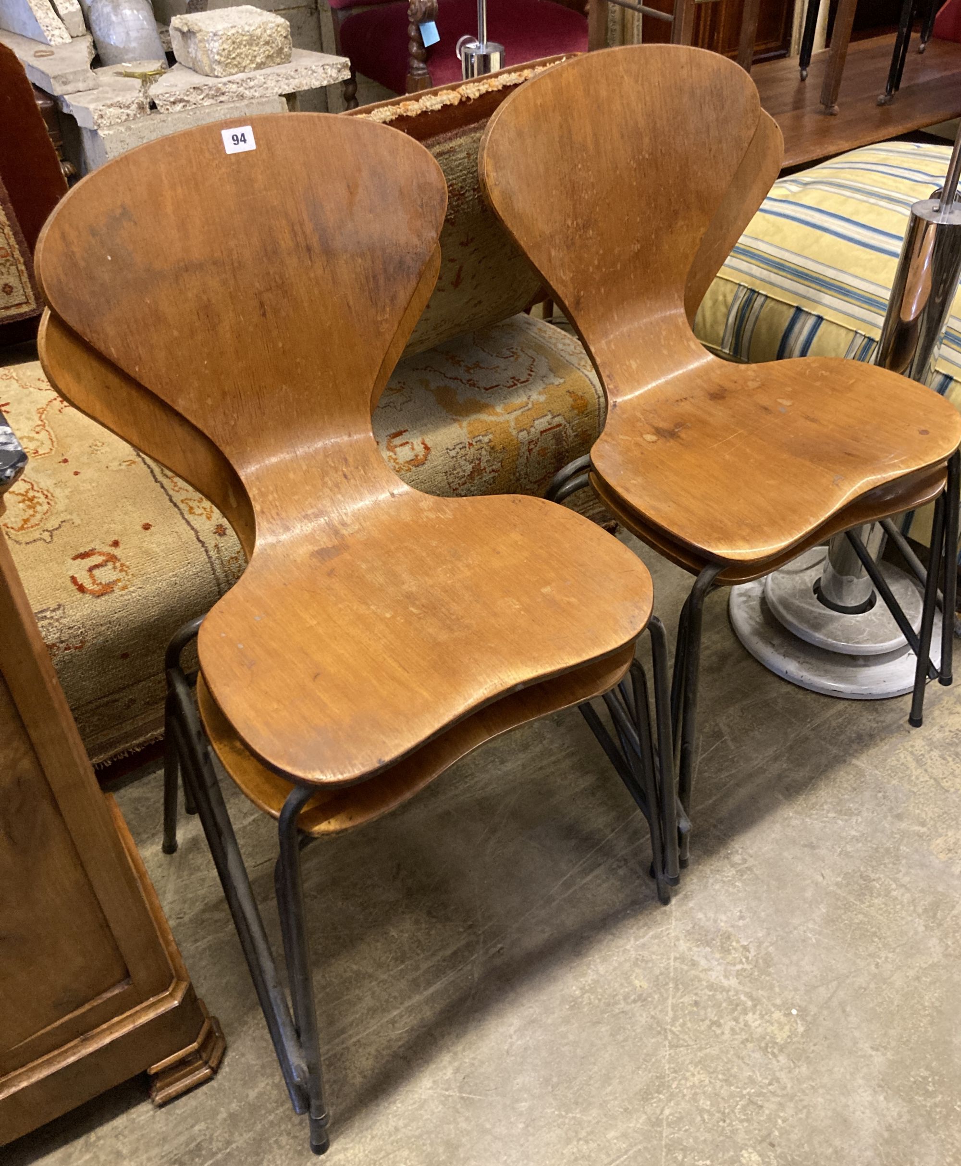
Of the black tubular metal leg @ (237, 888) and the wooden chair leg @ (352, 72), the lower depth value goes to the black tubular metal leg.
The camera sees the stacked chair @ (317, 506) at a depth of 1.45 m.
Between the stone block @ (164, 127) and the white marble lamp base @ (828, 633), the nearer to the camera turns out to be the white marble lamp base.
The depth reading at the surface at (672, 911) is 1.57 m.
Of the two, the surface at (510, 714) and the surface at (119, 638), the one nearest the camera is the surface at (510, 714).
